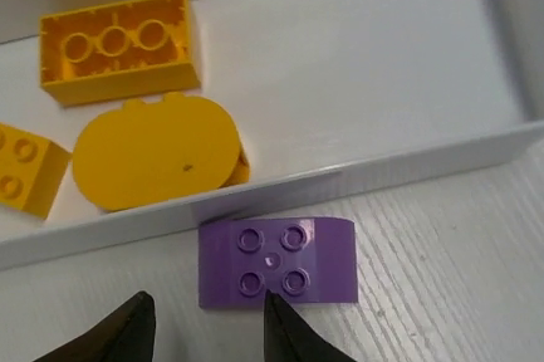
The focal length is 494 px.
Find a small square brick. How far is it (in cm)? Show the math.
Location: (15, 167)
Edges: (1, 203), (29, 134)
Span in the image = √((29 - 1)² + (203 - 134)²) = 74 px
Real span ≈ 3.1 cm
Depth = focal length × real span / span in the image = 494 × 3.1 / 74 = 20.7 cm
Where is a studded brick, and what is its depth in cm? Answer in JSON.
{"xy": [116, 48], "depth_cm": 20.6}
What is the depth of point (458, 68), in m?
0.196
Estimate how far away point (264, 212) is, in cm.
19.6
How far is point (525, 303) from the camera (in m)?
0.182
